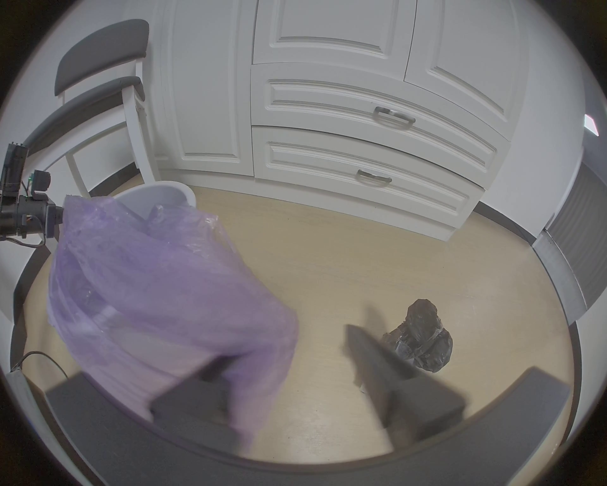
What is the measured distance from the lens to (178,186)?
0.589 feet

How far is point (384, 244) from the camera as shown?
1.626ft

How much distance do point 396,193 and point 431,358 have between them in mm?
465

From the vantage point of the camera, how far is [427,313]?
185 mm

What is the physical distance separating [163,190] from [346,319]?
15.88 inches

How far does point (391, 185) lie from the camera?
0.460m

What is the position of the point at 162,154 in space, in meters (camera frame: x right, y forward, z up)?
(-0.644, 0.544, 0.403)

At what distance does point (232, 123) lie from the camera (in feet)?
1.401

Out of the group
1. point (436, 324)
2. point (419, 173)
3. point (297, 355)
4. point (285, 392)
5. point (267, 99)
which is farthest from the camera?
point (419, 173)

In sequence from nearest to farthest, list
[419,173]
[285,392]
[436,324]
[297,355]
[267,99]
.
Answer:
[436,324], [285,392], [297,355], [267,99], [419,173]

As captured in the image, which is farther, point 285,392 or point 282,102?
point 282,102

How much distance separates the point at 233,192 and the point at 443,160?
0.743 metres

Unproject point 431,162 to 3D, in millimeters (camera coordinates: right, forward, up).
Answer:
(368, 370, 232)

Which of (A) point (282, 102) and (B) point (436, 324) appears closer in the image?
(B) point (436, 324)

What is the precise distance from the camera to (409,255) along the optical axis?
47.1 cm

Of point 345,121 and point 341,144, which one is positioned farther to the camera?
point 341,144

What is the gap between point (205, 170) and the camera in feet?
1.870

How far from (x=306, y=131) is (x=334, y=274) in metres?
0.401

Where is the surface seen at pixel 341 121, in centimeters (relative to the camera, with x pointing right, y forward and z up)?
(10.2, 37.0, 32.3)

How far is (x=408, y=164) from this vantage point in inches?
15.68

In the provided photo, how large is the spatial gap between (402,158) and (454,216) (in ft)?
0.981

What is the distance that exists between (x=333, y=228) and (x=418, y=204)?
302 millimetres

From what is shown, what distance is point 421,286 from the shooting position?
15.51 inches
